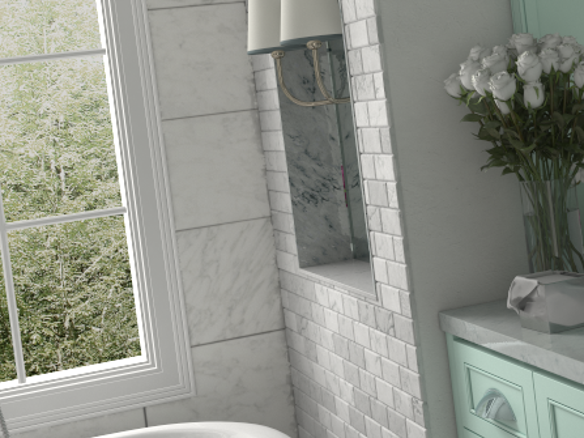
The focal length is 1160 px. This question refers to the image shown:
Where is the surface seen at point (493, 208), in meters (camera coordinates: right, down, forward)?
(0.50, -0.03, 2.85)

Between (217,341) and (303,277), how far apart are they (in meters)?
0.43

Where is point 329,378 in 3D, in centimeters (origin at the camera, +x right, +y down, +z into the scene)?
(12, 48, 356)

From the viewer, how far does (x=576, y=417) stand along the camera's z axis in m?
2.25

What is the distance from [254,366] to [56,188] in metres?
5.12

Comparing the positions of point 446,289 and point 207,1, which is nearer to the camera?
point 446,289

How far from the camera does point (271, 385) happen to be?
13.1 ft

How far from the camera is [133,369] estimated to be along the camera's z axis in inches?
151

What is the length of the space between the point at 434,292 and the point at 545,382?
1.73 ft

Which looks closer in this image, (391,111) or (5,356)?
(391,111)

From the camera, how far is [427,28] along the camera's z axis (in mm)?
2769

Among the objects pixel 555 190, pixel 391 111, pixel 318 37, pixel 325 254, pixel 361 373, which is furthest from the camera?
pixel 325 254

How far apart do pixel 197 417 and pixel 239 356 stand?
9.4 inches

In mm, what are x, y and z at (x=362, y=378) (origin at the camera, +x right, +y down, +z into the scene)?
(197, 440, 3245)

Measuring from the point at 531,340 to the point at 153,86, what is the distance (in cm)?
183

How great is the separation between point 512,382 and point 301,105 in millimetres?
1259

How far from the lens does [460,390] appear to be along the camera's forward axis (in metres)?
2.78

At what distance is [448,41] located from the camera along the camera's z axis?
279 cm

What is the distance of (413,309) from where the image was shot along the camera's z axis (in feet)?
9.19

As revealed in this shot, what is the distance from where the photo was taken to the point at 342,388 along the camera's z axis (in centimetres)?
344

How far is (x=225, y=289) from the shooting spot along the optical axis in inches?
154

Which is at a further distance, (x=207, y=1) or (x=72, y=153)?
(x=72, y=153)

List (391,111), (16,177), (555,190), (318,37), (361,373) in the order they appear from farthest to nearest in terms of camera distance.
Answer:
(16,177) → (361,373) → (318,37) → (391,111) → (555,190)
